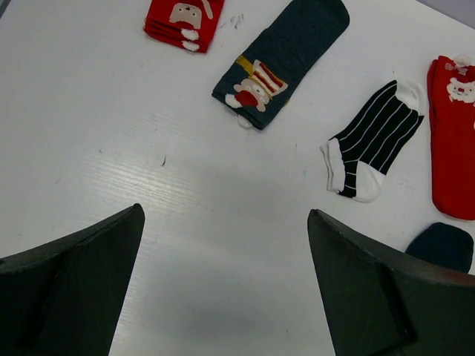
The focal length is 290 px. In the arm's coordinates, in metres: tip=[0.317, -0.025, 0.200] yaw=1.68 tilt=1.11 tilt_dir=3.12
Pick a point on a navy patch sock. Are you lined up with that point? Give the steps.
Navy patch sock: pixel (444, 245)
Going straight down, the gripper lands at: (190, 229)
Error right in the image: about 0.335 m
Error up in the image: about -0.016 m
Image right, in the arm's axes = (cos(yaw), sin(yaw)) = (cos(1.68), sin(1.68)) = (-0.109, 0.994)
Image up, in the arm's axes = (-sin(yaw), cos(yaw)) = (-0.994, -0.109)
Move = error right * image right + error up * image up = 0.335 * (-0.109, 0.994) + (-0.016) * (-0.994, -0.109) = (-0.021, 0.335) m
New position = tip + move = (0.317, -0.025) + (-0.021, 0.335) = (0.296, 0.310) m
Length of the move = sqrt((-0.021)^2 + 0.335^2) = 0.336 m
Lined up (within 0.02 m)? 0.336 >= 0.02, so no
